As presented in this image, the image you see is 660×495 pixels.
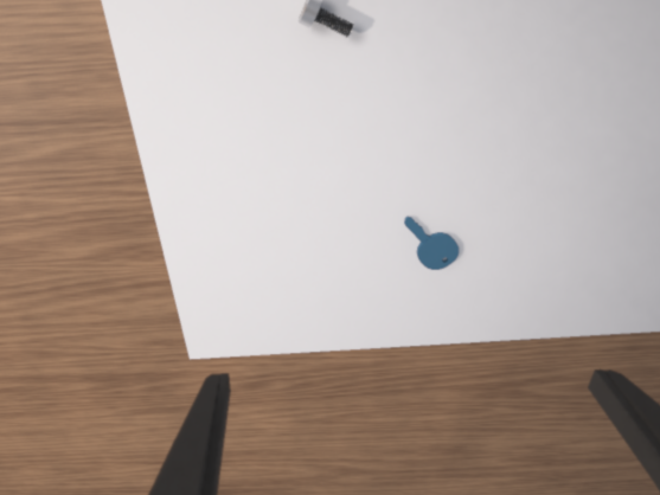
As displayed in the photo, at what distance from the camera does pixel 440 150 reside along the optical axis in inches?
12.09

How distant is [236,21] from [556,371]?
1.126 ft

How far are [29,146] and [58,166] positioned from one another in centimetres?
2.0

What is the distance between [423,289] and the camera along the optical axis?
0.36 metres

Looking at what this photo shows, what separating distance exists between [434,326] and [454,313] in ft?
0.06

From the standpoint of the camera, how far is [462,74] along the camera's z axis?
0.936 ft

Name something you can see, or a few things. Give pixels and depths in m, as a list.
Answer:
- bolt (324, 17): 0.255 m
- key (433, 246): 0.337 m

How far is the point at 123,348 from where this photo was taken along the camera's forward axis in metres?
0.37

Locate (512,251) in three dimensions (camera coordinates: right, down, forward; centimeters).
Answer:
(12.0, 0.3, 34.6)

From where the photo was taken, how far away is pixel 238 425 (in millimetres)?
421

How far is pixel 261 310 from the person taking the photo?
359 millimetres

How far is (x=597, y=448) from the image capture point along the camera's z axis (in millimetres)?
457

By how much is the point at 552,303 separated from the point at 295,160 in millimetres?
211

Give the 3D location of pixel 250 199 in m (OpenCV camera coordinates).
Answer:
(-0.050, -0.030, 0.315)

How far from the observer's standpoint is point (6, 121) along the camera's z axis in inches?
11.08
